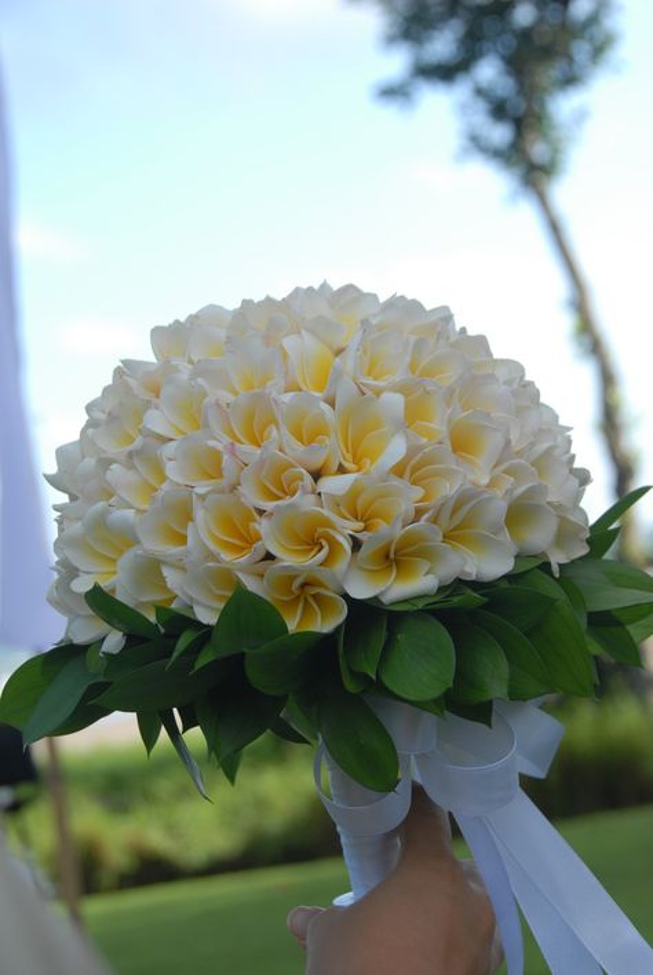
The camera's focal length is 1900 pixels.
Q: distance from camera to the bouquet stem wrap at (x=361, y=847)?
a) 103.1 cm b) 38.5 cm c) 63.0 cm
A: a) 103.1 cm
